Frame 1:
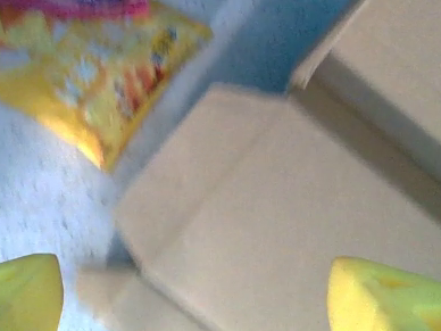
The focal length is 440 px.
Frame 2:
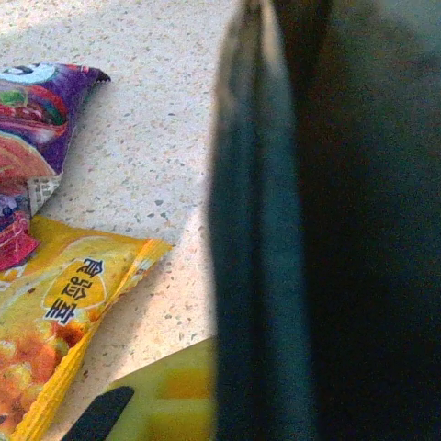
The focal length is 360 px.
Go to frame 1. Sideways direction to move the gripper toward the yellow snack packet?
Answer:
left
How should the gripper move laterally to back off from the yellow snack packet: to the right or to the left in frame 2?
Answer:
right
